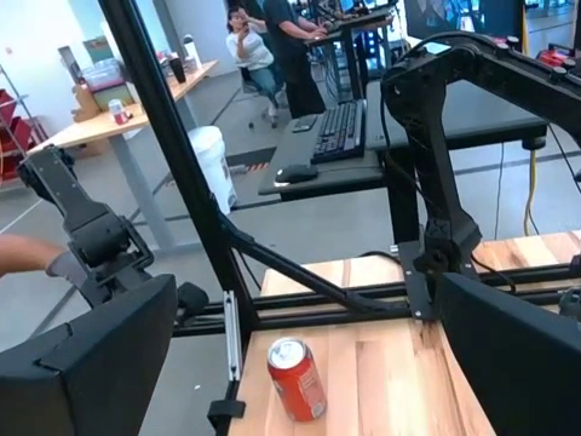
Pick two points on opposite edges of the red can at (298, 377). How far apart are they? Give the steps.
Actual size ≈ 6.0 cm
Edge pixels: (277, 387), (317, 370)
Size in pixels = √((317 − 277)² + (387 − 370)²) = 43 px
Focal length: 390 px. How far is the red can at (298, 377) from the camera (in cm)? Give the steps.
Distance = focal length × actual size ÷ size in pixels = 390 × 6.0 ÷ 43 = 54.4 cm
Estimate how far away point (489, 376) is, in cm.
8.5
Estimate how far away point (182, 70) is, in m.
2.875
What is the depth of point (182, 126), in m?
0.567
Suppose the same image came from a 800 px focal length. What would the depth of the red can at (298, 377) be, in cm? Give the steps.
Distance = focal length × actual size ÷ size in pixels = 800 × 6.0 ÷ 43 = 111.6 cm
